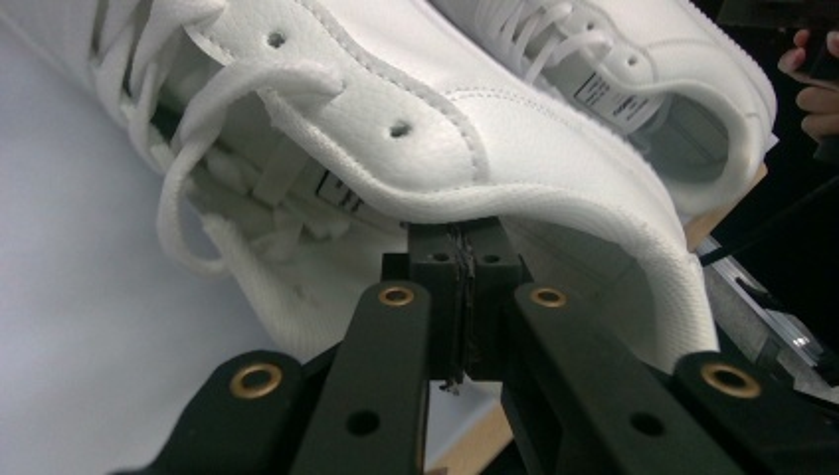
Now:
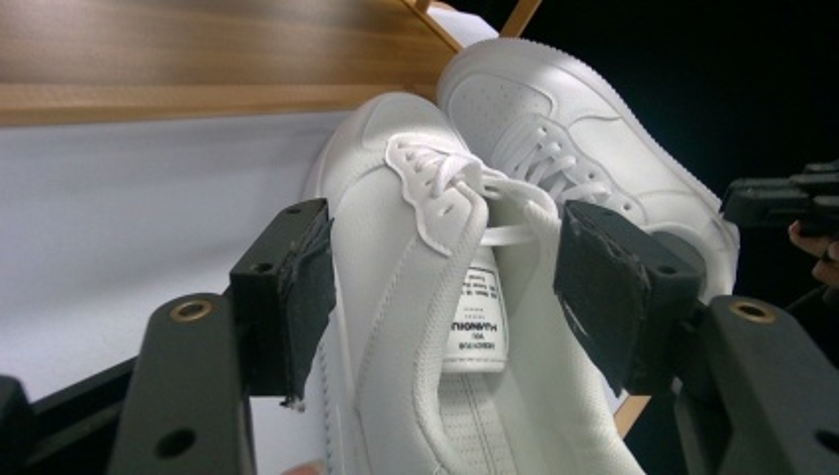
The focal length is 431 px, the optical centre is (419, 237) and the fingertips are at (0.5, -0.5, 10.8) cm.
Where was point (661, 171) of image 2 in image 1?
[681, 18]
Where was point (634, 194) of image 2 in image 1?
[642, 45]
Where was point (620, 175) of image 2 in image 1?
[626, 21]
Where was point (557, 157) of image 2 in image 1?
[549, 6]
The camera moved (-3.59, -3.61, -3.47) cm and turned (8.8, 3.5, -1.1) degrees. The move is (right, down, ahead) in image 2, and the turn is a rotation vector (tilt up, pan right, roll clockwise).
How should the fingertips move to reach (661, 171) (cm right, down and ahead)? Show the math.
In image 1: (681, 18)
Lens distortion: small
Corrected for the turn = (681, 18) rotated by (-8.8, -3.5, 1.1) degrees = (635, 106)
Parallax in y = 106 − 171 = -65 px
Pixels from centre = 106 − 237 = -131 px
Depth = (focal length × move down − pixels from centre × move ahead) / parallax = (431 × (-3.61) − (-131) × (-3.47)) / (-65) = (-1555.91 − 454.57) / (-65) = -2010.48 / (-65) = 30.9 cm
Right of the camera ≈ 17.5 cm
Down from the camera ≈ -4.9 cm
From the fingertips = (right, down, depth) − fingertips = (17.5, -4.9, 30.9) − (0.5, -0.5, 10.8) = (17.0, -4.4, 20.1) cm
Between the fingers? no
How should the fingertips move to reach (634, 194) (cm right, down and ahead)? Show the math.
In image 1: (642, 45)
Lens distortion: small
Corrected for the turn = (642, 45) rotated by (-8.8, -3.5, 1.1) degrees = (602, 128)
Parallax in y = 128 − 194 = -66 px
Pixels from centre = 128 − 237 = -109 px
Depth = (focal length × move down − pixels from centre × move ahead) / parallax = (431 × (-3.61) − (-109) × (-3.47)) / (-66) = (-1555.91 − 378.23) / (-66) = -1934.14 / (-66) = 29.3 cm
Right of the camera = (x − centre x) × depth / focal length = (634 − 419) × 29.3 / 431 = 14.6 cm
Down from the camera = (y − centre y) × depth / focal length = (194 − 237) × 29.3 / 431 = -2.9 cm
From the fingertips = (right, down, depth) − fingertips = (14.6, -2.9, 29.3) − (0.5, -0.5, 10.8) = (14.1, -2.4, 18.5) cm
Between the fingers? no
